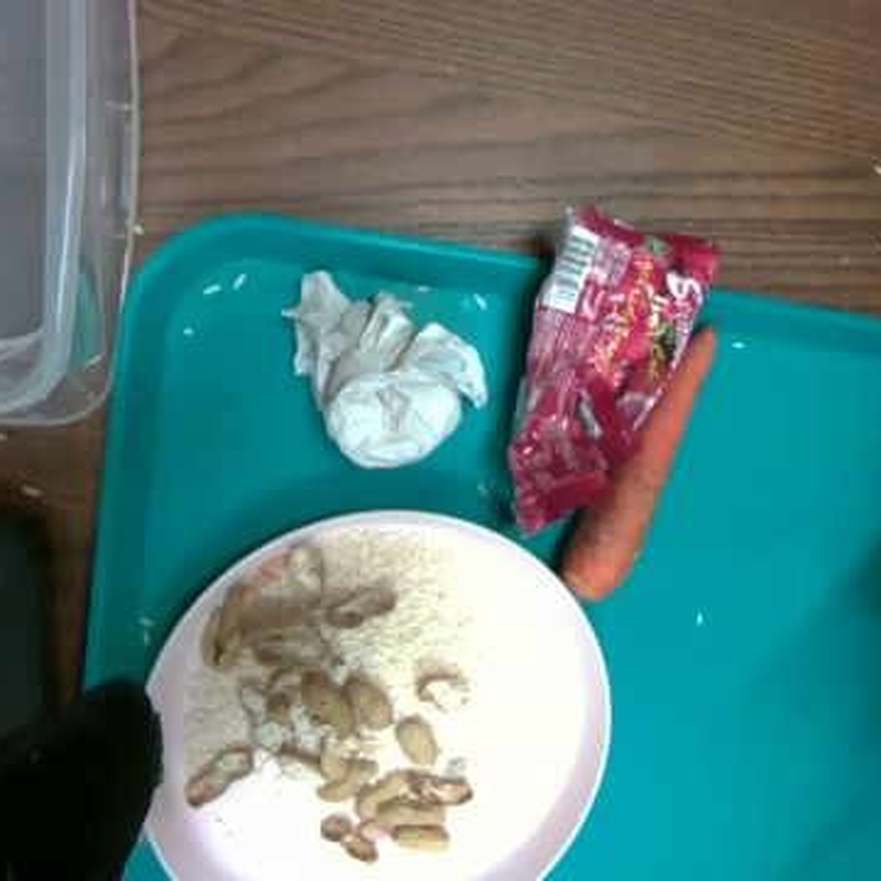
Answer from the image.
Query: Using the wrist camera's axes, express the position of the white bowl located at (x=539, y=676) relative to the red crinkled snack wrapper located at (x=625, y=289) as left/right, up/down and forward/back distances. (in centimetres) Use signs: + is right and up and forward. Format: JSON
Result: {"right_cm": -3.4, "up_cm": -16.1, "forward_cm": 2.2}
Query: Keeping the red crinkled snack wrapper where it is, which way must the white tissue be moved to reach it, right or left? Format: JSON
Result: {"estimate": "right"}
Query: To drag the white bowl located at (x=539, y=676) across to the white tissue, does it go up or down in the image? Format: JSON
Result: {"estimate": "up"}
